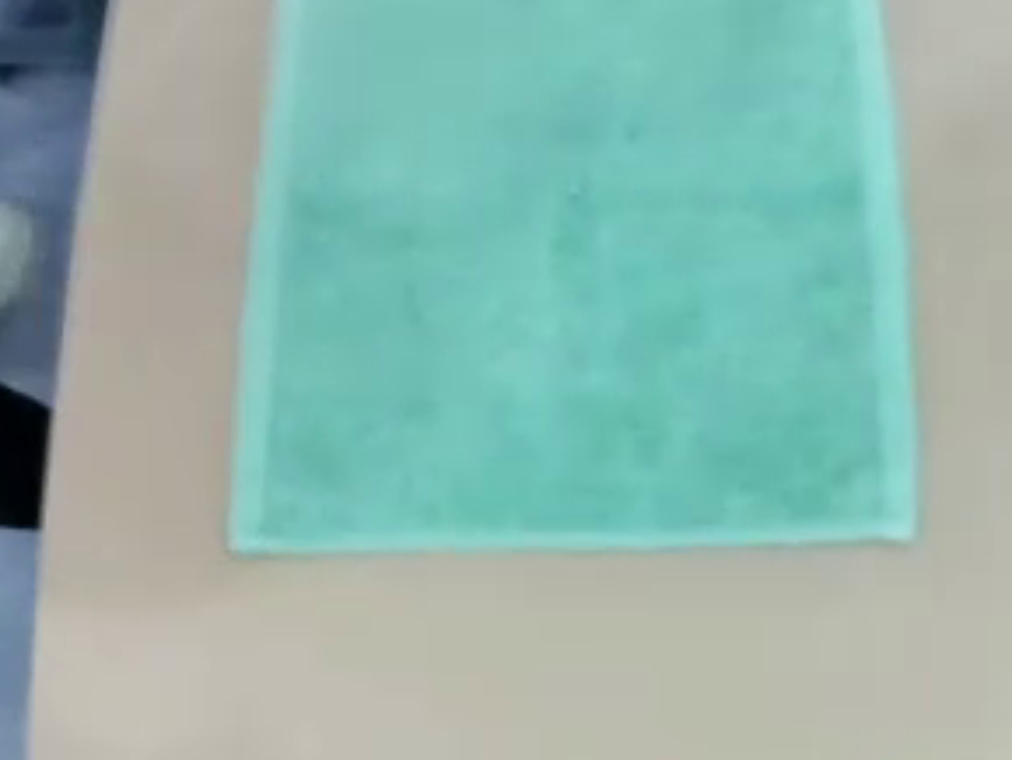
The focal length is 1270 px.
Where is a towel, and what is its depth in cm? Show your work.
Pixel: (579, 239)
Opposite edges: (253, 246), (904, 230)
Span in the image = sqrt((904 - 253)^2 + (246 - 230)^2) = 651 px
Actual span: about 33.9 cm
Distance = focal length * actual span / span in the image = 1270 * 33.9 / 651 = 66.1 cm
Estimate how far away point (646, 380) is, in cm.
61.6
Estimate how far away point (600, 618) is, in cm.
59.6
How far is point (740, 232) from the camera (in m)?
0.624
